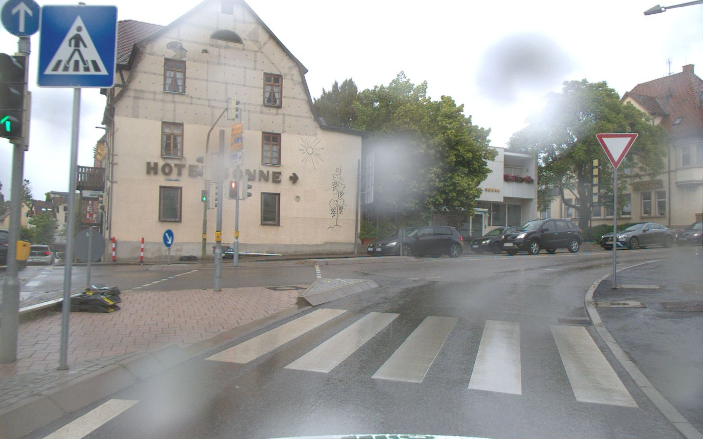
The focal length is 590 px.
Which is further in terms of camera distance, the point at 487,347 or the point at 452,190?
the point at 452,190

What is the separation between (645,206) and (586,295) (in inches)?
1746

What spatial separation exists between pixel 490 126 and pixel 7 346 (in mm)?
37080

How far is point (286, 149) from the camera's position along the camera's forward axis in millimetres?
31604

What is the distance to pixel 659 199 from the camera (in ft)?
165

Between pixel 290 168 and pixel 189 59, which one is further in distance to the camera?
pixel 290 168

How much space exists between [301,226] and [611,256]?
15365 millimetres

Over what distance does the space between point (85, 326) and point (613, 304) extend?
8.70 meters

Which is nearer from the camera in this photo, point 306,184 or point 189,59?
point 189,59

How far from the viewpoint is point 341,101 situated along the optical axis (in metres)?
45.4

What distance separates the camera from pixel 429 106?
1501 inches

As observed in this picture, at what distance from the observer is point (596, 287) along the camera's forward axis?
42.1 feet

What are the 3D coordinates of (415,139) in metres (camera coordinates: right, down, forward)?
(3.40, -4.30, 34.61)

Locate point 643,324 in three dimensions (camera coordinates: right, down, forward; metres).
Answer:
(4.22, 1.52, 8.72)

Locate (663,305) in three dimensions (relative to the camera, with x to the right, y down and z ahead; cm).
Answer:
(513, 143, 991)

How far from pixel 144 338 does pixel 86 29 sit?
11.9 feet

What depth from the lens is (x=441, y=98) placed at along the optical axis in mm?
37432

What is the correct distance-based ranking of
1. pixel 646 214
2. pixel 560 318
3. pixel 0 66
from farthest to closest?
pixel 646 214, pixel 560 318, pixel 0 66

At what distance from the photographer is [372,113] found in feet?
119

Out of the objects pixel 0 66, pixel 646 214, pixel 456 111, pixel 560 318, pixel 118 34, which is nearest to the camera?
pixel 0 66

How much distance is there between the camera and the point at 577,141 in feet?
146

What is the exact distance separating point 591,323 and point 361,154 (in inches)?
1086

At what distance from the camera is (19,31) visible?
17.1ft
